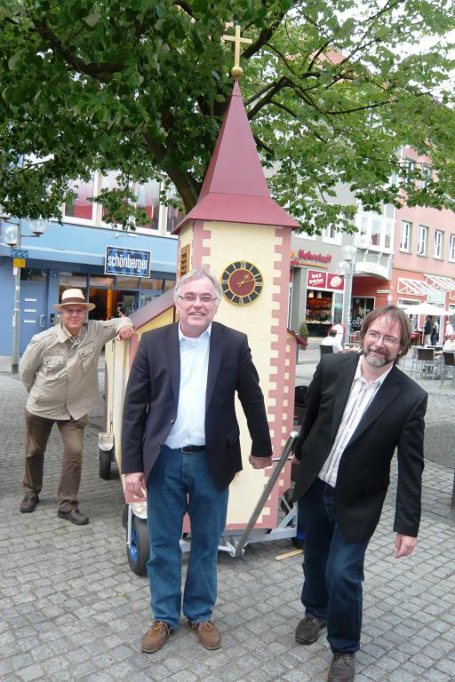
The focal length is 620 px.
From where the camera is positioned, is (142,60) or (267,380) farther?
(142,60)

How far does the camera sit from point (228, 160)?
4621mm

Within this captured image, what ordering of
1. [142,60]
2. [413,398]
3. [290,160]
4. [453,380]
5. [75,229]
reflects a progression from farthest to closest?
[75,229] → [453,380] → [290,160] → [142,60] → [413,398]

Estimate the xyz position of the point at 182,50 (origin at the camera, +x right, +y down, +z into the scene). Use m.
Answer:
(-0.54, -3.53, 7.46)

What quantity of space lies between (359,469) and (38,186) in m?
9.14

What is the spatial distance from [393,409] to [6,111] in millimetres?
5792

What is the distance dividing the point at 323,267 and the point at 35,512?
1034 inches

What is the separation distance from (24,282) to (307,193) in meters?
12.0

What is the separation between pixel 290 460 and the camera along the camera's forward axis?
4.94 metres

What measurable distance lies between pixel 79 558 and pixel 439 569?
8.79ft

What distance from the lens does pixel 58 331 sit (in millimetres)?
5160

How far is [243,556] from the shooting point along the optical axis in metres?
4.62

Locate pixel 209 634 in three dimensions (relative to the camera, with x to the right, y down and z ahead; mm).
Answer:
(-98, 1586, 3324)

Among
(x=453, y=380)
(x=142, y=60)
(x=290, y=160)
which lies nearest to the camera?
(x=142, y=60)

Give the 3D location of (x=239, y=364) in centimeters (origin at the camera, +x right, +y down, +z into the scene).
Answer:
(6, 12, 323)

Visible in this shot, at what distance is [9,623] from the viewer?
348cm

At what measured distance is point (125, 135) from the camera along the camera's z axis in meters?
8.58

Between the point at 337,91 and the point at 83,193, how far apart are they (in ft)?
42.5

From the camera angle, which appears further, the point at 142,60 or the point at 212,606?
the point at 142,60

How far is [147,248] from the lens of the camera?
2227 cm

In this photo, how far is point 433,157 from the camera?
1017cm

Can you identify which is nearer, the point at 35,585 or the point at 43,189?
the point at 35,585

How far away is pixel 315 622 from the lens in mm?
3424
